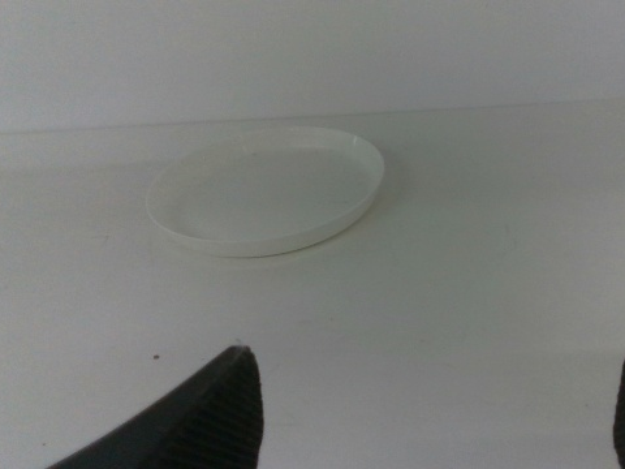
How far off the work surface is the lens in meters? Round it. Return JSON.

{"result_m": 0.24}

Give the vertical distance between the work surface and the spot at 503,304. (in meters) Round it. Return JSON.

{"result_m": 0.00}

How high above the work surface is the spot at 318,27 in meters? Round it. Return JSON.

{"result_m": 0.09}

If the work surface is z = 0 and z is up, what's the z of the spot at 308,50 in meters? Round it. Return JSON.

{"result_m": 0.07}

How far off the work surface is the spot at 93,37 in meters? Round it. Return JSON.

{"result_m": 0.09}

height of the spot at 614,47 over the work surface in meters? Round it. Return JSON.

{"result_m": 0.06}

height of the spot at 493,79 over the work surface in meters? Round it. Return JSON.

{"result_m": 0.03}

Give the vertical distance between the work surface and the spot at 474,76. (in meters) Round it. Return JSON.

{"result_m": 0.03}

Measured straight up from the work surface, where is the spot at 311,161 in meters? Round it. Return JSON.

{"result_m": 0.00}

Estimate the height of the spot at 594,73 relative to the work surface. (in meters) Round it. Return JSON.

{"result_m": 0.03}

